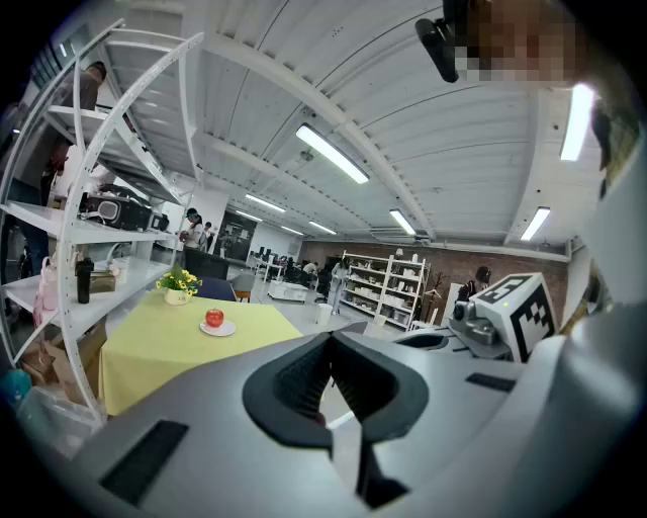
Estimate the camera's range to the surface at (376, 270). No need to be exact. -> Maybe 4.7 metres.
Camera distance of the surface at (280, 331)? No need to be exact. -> Estimated at 0.7 metres.
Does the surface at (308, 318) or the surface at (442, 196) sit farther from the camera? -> The surface at (308, 318).
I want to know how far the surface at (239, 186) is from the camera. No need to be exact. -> Its depth is about 4.2 metres.
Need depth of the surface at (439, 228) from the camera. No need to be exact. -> Around 3.5 metres.
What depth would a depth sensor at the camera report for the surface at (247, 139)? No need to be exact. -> 2.2 metres, roughly.
